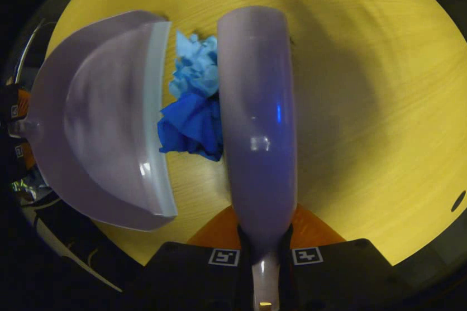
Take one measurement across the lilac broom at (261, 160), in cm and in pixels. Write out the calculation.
Real size ≈ 4.0 cm
Edges: (226, 162), (297, 158)
Apparent size = √((297 − 226)² + (162 − 158)²) = 71 px
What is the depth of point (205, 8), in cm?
13.2
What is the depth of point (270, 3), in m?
0.13
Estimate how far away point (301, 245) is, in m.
0.07
